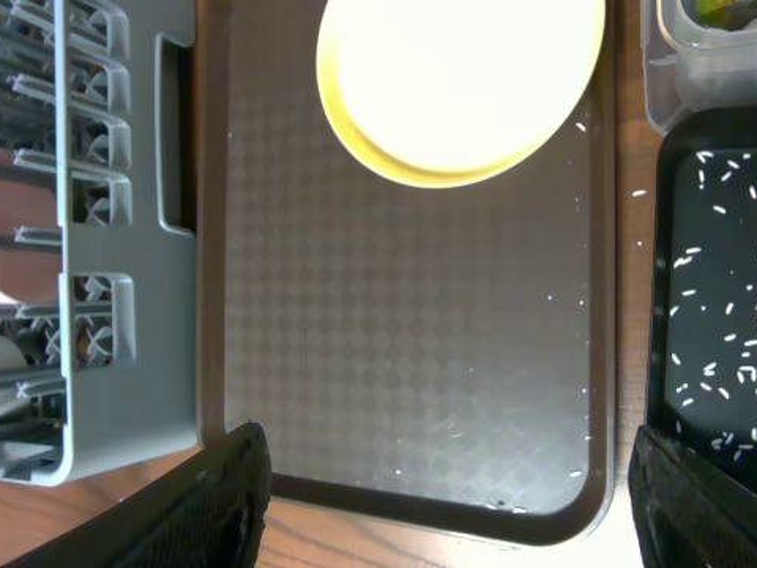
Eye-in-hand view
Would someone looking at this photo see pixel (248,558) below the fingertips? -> Yes.
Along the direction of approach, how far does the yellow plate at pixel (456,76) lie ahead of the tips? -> 27.8 centimeters.
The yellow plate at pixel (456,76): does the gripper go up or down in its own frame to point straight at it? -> Up.
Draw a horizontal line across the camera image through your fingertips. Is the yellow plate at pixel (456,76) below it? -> No.
